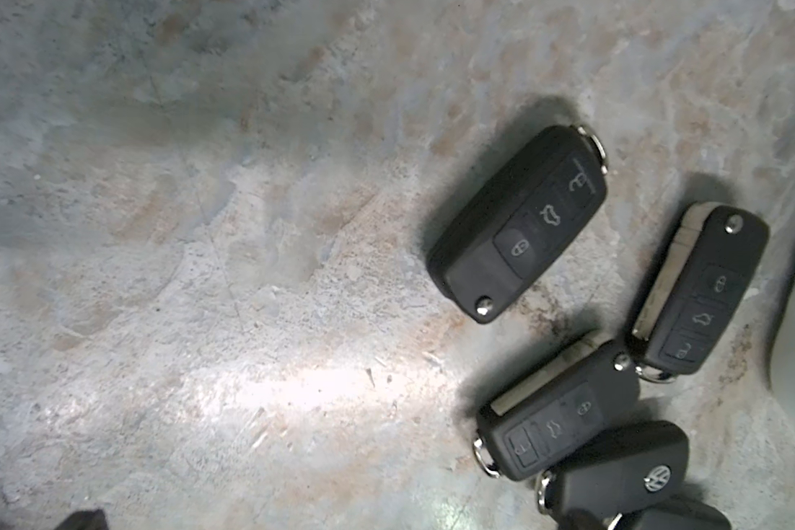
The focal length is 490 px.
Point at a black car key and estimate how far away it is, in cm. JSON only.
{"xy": [534, 205], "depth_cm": 15.3}
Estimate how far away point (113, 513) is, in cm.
16.7
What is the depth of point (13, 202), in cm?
13.4
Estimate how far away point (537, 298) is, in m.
0.183
